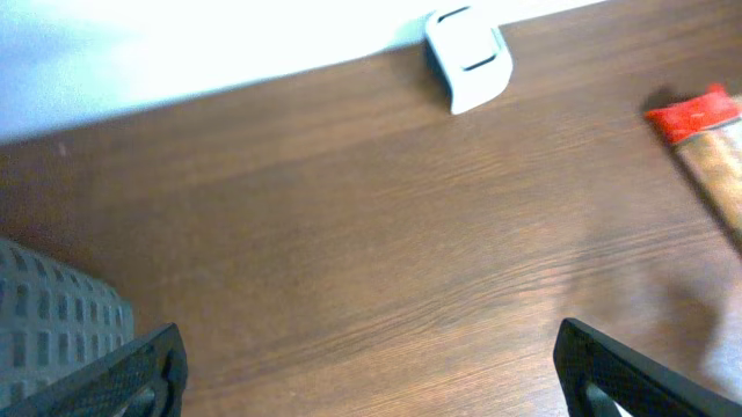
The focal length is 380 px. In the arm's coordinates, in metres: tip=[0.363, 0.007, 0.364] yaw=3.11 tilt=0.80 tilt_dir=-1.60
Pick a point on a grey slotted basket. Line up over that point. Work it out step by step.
Grey slotted basket: pixel (65, 314)
Where the gripper would land: (370, 344)
Error right in the image ≈ -0.269 m
Error up in the image ≈ 0.020 m
Image right, in the arm's axes = (cos(yaw), sin(yaw)) = (cos(3.11), sin(3.11)) = (-1.000, 0.032)
Image up, in the arm's axes = (-sin(yaw), cos(yaw)) = (-0.032, -1.000)
Move = error right * image right + error up * image up = -0.269 * (-1.000, 0.032) + 0.020 * (-0.032, -1.000) = (0.268, -0.029) m
Target = tip + move = (0.363, 0.007) + (0.268, -0.029) = (0.631, -0.022) m
Length of the move = sqrt(0.268^2 + (-0.029)^2) = 0.270 m
Lined up to begin with (within 0.02 m)? 0.270 >= 0.02, so no
